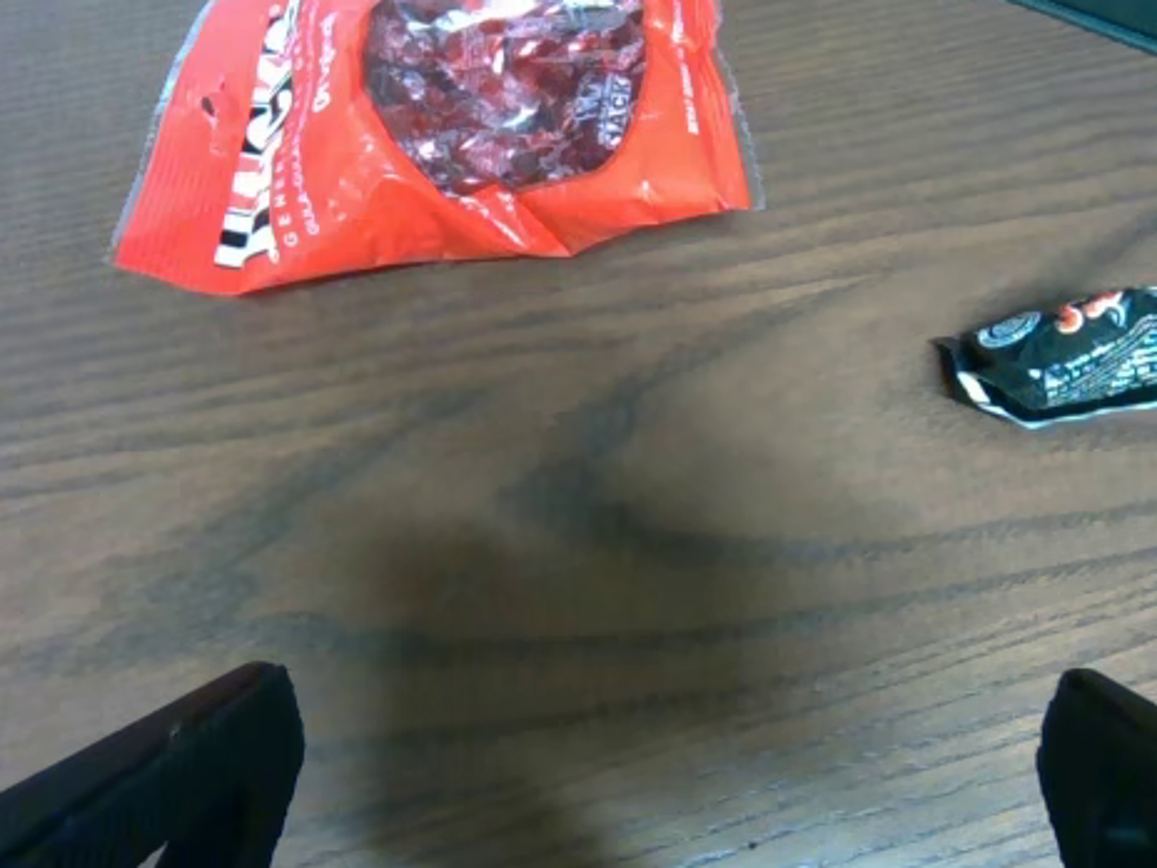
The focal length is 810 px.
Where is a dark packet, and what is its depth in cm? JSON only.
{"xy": [1143, 347], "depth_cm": 19.5}
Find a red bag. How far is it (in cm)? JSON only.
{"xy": [412, 118], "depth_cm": 20.2}
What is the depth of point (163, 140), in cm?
21.9
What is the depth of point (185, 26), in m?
0.259
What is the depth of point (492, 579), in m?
0.197
